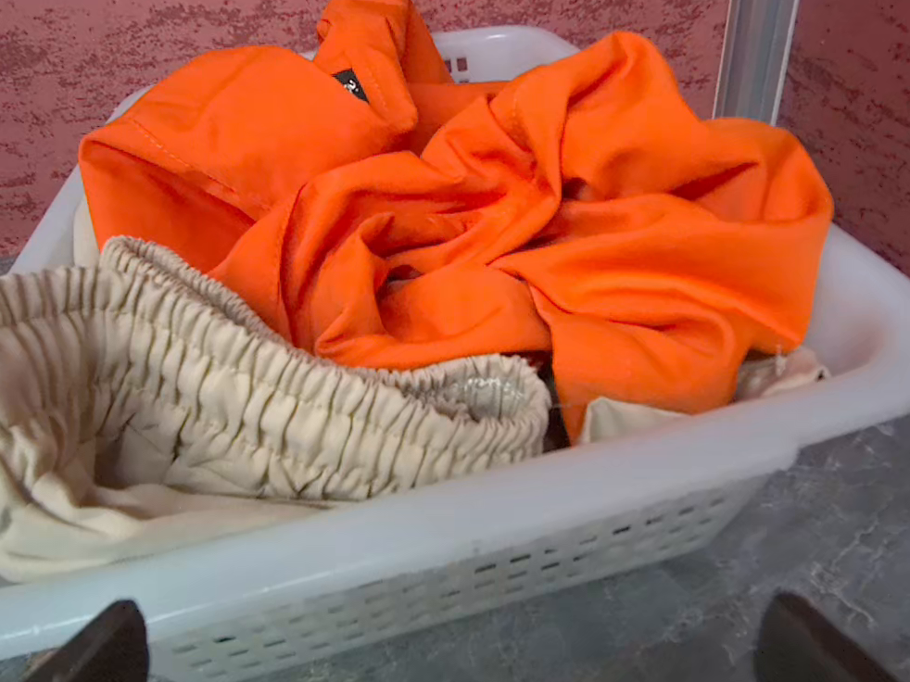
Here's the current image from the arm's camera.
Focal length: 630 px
Q: Does the part of the basket at (278, 597) lie within pixel columns width / 2 to width?
A: No
Q: After a quarter turn to the right, which edge would the basket at (278, 597) be closer to, the bottom or top?
A: Top
